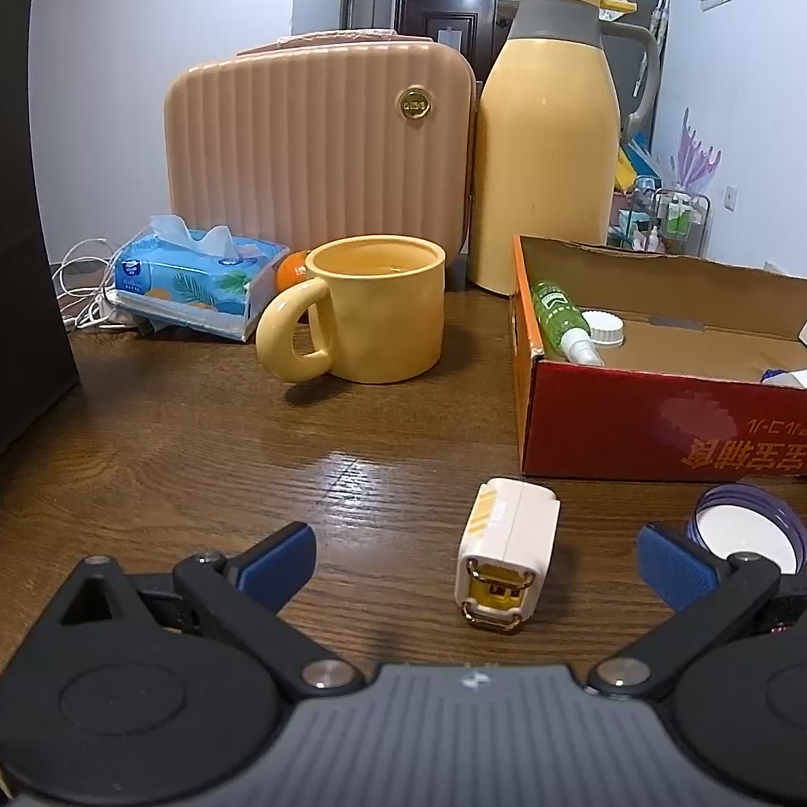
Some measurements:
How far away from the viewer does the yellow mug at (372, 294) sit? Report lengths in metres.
0.295
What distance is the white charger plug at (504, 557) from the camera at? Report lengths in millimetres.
171
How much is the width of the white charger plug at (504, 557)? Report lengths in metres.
0.032
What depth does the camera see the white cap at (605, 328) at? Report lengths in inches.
15.4
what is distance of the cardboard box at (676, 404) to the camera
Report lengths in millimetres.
233
